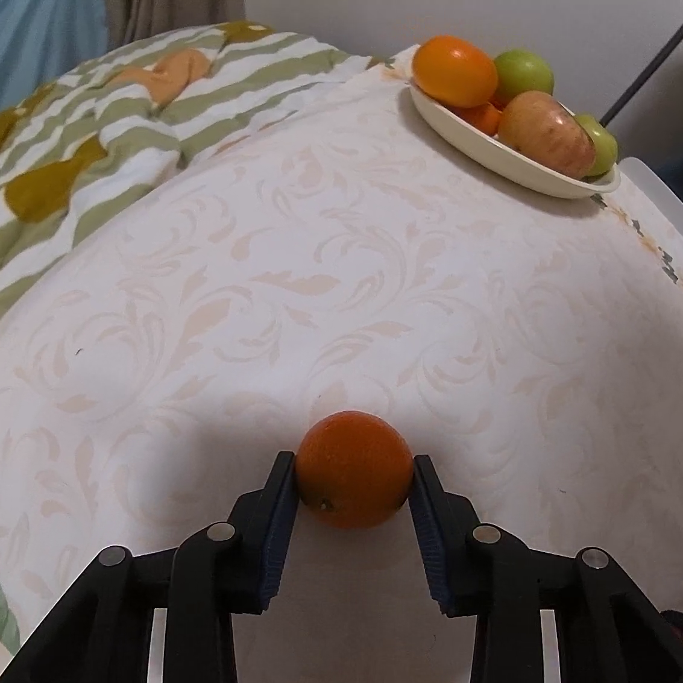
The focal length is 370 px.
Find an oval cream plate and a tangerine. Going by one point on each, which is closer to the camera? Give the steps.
Oval cream plate: at (453, 129), depth ≈ 20.0 cm
Tangerine: at (355, 463), depth ≈ 9.7 cm
Compare the depths: 9.7 < 20.0
Closer: tangerine
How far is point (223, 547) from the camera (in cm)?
7.2
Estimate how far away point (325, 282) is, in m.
0.16
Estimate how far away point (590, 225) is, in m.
0.23
